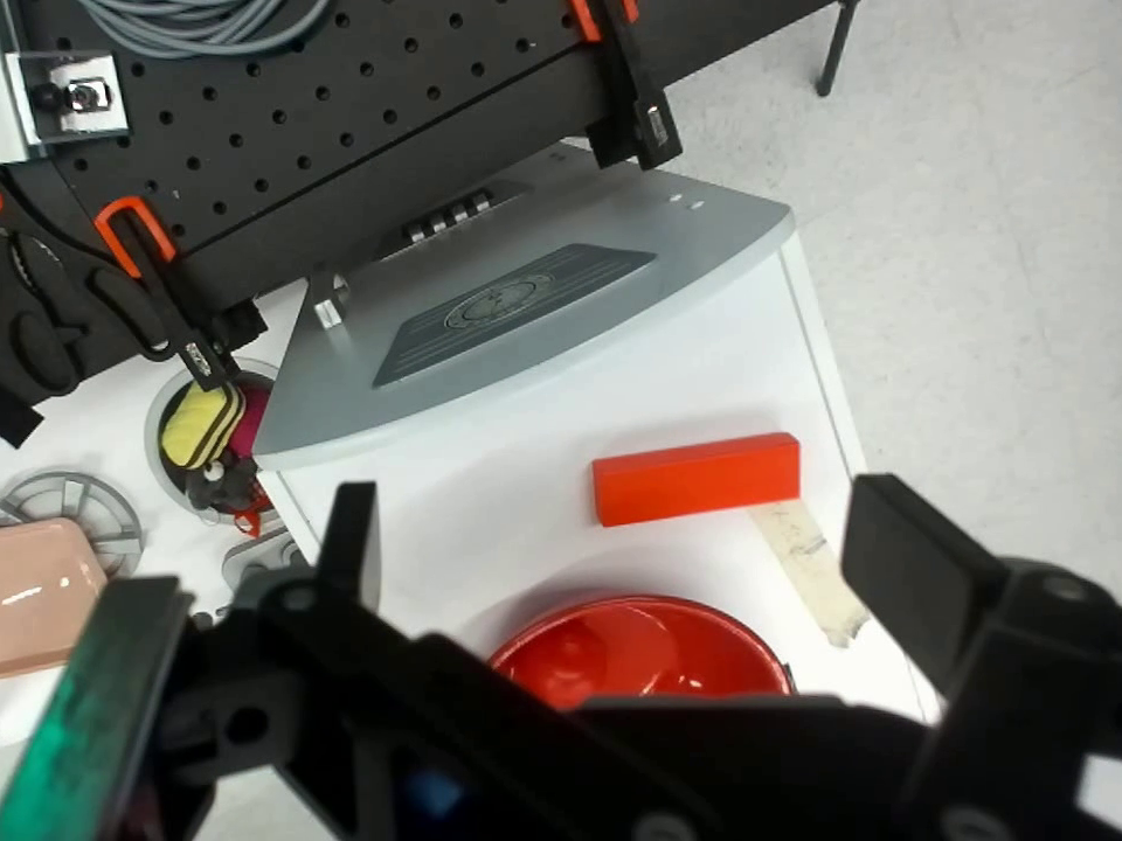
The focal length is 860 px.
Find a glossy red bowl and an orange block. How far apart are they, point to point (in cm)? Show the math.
Glossy red bowl: pixel (621, 646), depth ≈ 41.5 cm
Orange block: pixel (725, 474), depth ≈ 38.9 cm
Gap in the image plane ≈ 9.5 cm
Depth gap = 41.5 - 38.9 = 2.6 cm
Distance = √(gap in the image plane² + depth gap²) = √(9.5² + 2.6²) = 9.8 cm
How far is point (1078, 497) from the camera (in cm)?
139.7
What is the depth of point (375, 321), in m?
0.483
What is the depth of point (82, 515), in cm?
78.5
